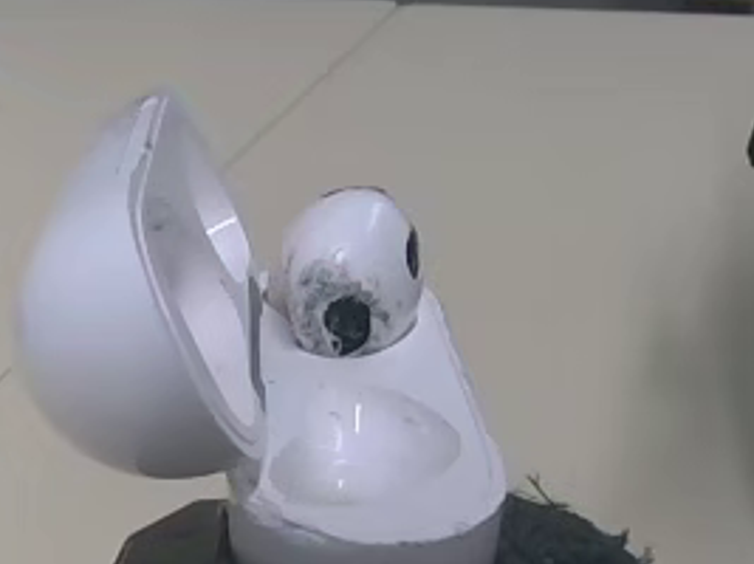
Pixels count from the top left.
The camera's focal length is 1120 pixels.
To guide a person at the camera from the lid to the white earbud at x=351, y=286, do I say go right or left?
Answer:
right
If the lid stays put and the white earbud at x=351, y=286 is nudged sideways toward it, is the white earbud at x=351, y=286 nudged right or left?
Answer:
left
